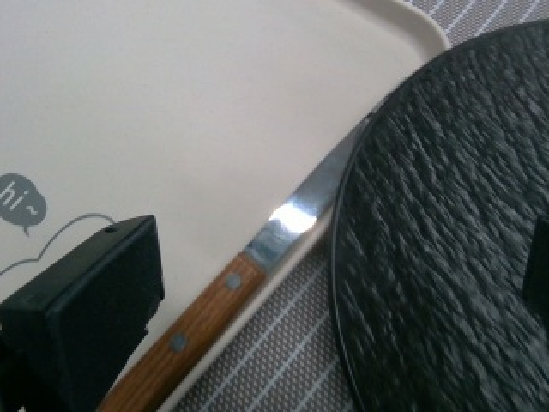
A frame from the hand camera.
**Question:** Tell me the distance from the viewpoint to point (90,23).
**Answer:** 8.2 inches.

**Question:** Tell me the distance from the viewpoint to point (271,359).
**Answer:** 5.4 inches.

**Question:** Tell me the distance from the viewpoint to the blade seen at (295,220).
**Answer:** 5.9 inches.

**Question:** Tell me the distance from the viewpoint to the knife seen at (201,323).
**Answer:** 5.2 inches.

**Question:** Tell me the distance from the viewpoint to point (0,126).
**Answer:** 7.5 inches.

**Question:** Tell me the distance from the viewpoint to point (91,177).
**Answer:** 6.8 inches.

**Question:** Give me the range from the camera to point (373,342).
**Answer:** 4.5 inches.

